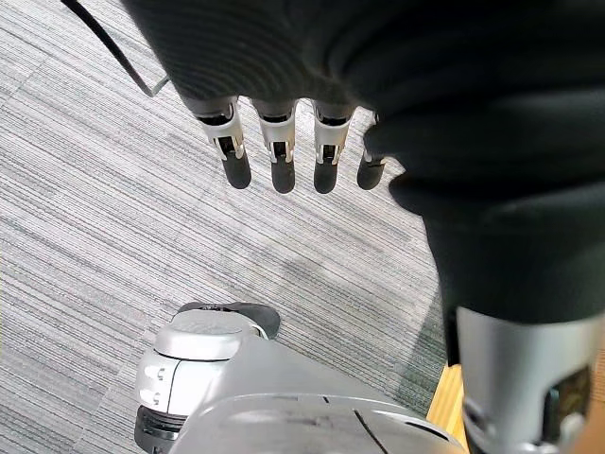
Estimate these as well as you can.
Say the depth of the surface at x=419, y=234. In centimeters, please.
Approx. 65.0cm.

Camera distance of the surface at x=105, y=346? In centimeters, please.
Approx. 48.3cm.

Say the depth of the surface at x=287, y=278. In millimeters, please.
Approx. 574mm.

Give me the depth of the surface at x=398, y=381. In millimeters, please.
Approx. 574mm.

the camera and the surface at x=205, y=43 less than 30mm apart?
No.

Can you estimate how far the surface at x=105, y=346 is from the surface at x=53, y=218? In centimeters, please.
Approx. 24.4cm.

